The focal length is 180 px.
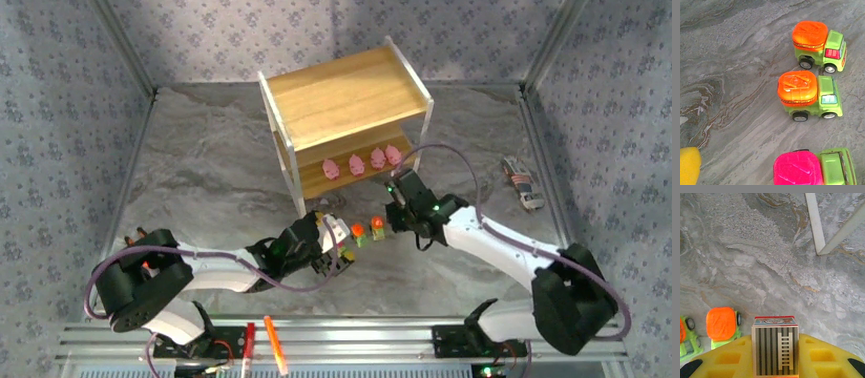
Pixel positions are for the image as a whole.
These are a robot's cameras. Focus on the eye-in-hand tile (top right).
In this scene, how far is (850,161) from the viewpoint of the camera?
0.117 m

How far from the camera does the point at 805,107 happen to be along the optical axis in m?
0.135

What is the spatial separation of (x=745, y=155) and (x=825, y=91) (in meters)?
0.084

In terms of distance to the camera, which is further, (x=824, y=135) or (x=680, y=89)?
(x=680, y=89)

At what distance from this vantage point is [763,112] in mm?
161

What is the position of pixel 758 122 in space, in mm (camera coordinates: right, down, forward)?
(-12, 27, 158)

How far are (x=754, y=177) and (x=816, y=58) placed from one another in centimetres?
11.3

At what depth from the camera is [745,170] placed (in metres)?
0.142

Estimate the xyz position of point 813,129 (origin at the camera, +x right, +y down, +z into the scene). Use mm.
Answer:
(34, 30, 143)

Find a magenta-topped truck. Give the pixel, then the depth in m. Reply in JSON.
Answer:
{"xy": [814, 173], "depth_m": 0.099}

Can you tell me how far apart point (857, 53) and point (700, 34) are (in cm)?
19.6

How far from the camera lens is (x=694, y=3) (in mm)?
277

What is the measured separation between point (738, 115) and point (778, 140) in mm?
47

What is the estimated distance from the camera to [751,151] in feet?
0.487

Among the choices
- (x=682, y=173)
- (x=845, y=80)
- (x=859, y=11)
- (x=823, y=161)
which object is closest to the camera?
(x=682, y=173)

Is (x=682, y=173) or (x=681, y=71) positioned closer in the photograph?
(x=682, y=173)

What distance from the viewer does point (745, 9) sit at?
0.783 feet

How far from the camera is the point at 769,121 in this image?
156mm
